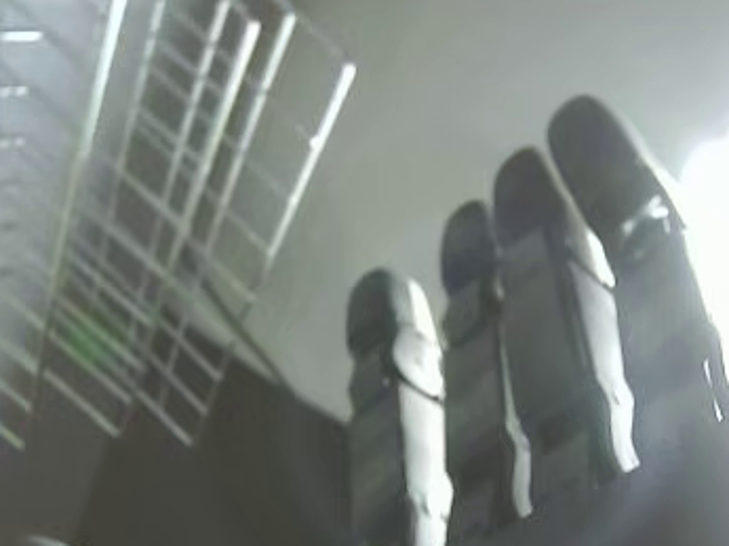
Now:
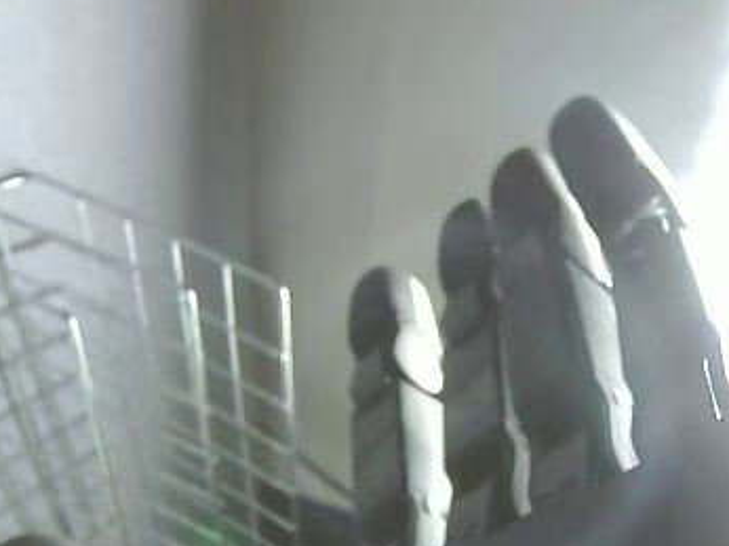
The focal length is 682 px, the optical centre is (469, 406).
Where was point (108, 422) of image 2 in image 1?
[34, 207]
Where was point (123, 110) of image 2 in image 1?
out of view
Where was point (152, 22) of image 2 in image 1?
out of view
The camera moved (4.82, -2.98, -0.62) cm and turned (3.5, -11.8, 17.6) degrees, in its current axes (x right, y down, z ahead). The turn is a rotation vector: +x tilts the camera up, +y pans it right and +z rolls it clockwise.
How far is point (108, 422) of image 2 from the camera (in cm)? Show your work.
In image 1: (34, 207)
Lens distortion: small
Without the rotation = (34, 207) rotated by (-3.5, 11.8, -17.6) degrees = (184, 373)
Shift in x = 184 - 108 = 76 px
Pixels from centre = 184 - 469 = -285 px
Depth = (focal length · move right - pixels from centre · move ahead) / shift = (682 · 4.82 - (-285) · (-0.62)) / 76 = (3287.24 - 176.7) / 76 = 3110.54 / 76 = 40.9 cm
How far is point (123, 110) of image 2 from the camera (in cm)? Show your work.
In image 1: out of view, so can't triangulate
Depth by eye ≈ 34.4 cm
